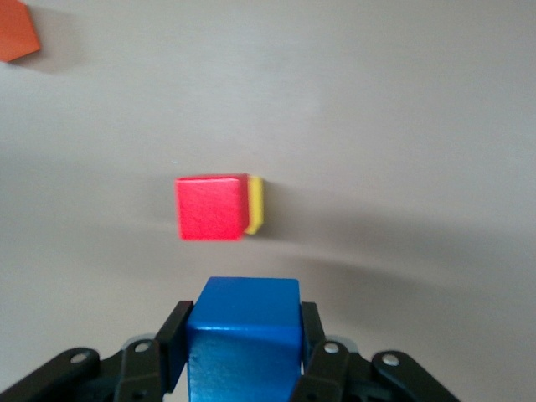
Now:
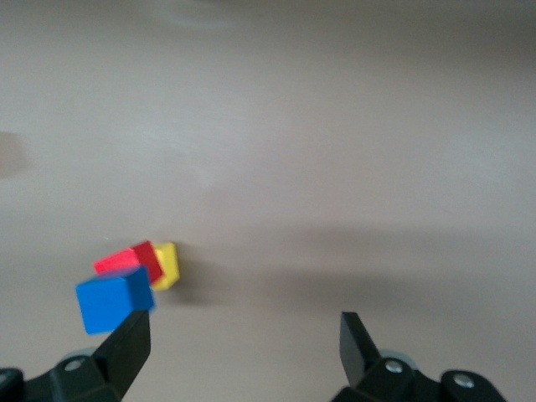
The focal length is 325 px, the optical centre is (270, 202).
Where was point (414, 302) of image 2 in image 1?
out of view
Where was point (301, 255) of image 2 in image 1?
[447, 224]
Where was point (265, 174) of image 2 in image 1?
[415, 101]
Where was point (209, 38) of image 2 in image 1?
out of view
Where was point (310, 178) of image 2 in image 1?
[482, 114]
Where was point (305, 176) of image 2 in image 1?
[475, 109]
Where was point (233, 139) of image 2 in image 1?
[377, 44]
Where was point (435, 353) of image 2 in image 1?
out of view
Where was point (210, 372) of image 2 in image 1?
hidden
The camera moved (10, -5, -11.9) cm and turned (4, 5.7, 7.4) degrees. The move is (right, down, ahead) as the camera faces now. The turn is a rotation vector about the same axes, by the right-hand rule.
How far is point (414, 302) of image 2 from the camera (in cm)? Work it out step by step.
Match in image 1: out of view, so can't triangulate
Depth: about 44.6 cm
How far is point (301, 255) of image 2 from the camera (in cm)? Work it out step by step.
Match in image 1: (447, 224)
Lens distortion: small
Corrected for the turn = (447, 224) rotated by (-4, -5.7, -7.4) degrees = (411, 225)
Shift in x = 411 - 301 = 110 px
Pixels from centre = 411 - 270 = 141 px
Depth = (focal length * move right - pixels from centre * move ahead) / shift = (325 * 10 - 141 * (-11.9)) / 110 = (3250 - (-1677.9)) / 110 = 4927.9 / 110 = 44.8 cm
